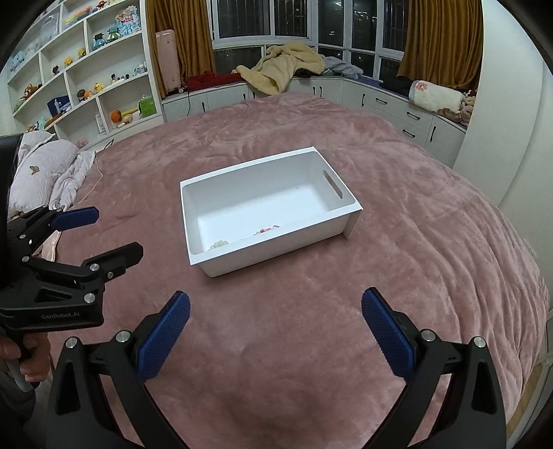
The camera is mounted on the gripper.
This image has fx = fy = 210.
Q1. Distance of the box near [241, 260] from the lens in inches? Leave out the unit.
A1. 13.8

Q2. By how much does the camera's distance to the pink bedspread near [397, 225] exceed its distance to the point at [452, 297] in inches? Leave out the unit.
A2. 5.1

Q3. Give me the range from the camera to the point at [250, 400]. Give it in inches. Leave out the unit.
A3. 8.9

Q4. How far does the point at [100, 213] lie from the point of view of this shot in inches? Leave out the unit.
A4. 18.1

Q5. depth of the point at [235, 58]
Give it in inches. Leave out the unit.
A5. 65.5

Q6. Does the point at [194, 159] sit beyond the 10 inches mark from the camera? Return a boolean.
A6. true

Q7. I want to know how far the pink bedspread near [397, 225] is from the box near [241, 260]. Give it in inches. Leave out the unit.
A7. 13.5

